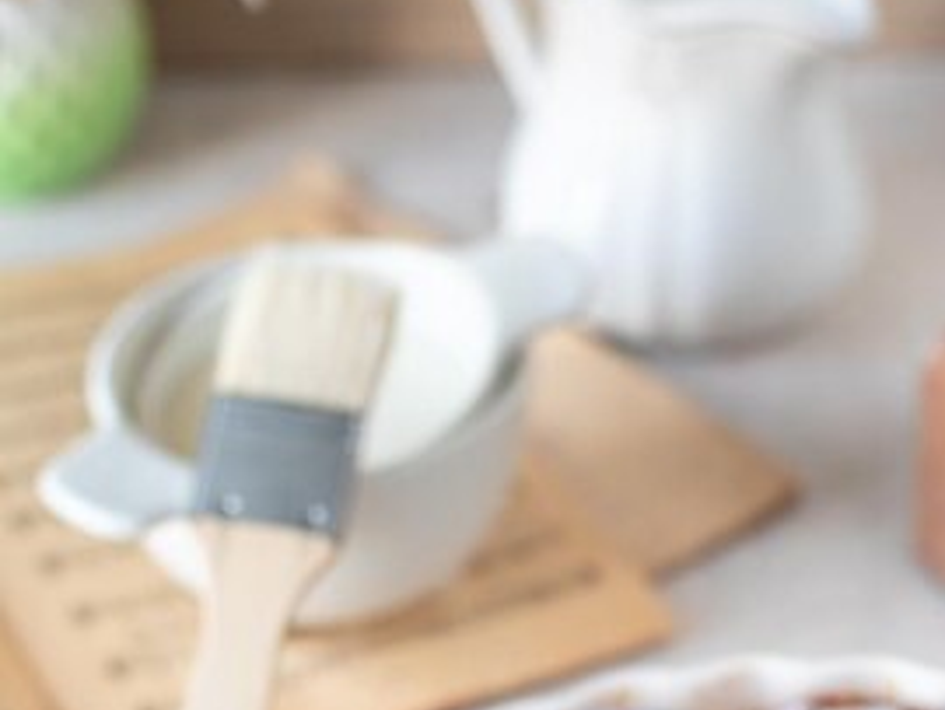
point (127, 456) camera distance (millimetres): 968
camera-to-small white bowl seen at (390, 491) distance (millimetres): 980
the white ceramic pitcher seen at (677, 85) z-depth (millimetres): 1077
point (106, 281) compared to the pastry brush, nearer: pastry brush
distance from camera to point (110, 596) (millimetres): 1039
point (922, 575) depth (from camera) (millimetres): 1056
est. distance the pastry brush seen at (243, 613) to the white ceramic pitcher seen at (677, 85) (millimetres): 217
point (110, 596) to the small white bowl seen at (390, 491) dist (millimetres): 99
